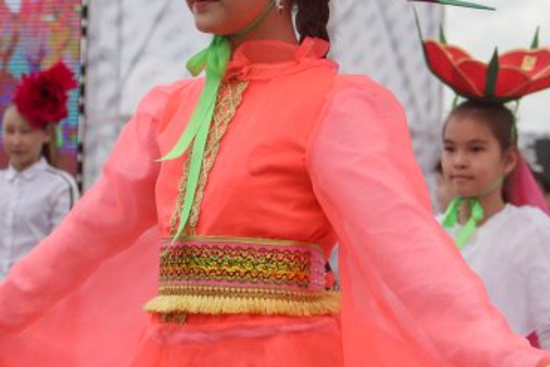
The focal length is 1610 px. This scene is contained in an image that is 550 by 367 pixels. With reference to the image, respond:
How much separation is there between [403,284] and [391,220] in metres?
0.13

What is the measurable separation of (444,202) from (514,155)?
129cm

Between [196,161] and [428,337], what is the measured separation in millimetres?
594

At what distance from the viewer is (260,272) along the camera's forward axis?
3172mm

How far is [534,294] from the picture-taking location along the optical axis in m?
5.26

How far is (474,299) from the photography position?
2944 millimetres

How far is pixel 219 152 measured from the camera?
10.7 feet

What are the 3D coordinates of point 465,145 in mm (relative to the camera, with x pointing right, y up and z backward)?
(632, 126, -5325)

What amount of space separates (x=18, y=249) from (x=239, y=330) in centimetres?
434

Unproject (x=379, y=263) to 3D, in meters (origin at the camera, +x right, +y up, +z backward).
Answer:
(0.20, -0.15, -3.09)

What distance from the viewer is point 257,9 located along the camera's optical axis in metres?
3.35

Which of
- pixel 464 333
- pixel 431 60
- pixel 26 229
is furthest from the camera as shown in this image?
pixel 26 229

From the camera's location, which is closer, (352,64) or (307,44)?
(307,44)

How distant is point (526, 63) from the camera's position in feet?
17.4

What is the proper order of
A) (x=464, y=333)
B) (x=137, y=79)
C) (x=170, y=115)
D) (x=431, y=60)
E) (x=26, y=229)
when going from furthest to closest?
(x=137, y=79) > (x=26, y=229) > (x=431, y=60) > (x=170, y=115) > (x=464, y=333)

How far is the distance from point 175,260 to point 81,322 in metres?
0.51

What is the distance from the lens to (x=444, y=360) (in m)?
3.05

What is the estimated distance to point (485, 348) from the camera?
2864 millimetres

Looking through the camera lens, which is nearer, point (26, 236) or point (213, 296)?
point (213, 296)

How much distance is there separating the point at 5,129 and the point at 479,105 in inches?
118

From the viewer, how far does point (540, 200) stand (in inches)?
227

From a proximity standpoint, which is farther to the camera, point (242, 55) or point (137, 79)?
point (137, 79)

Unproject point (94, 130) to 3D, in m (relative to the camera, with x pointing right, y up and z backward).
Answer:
(-1.14, 0.33, -10.12)
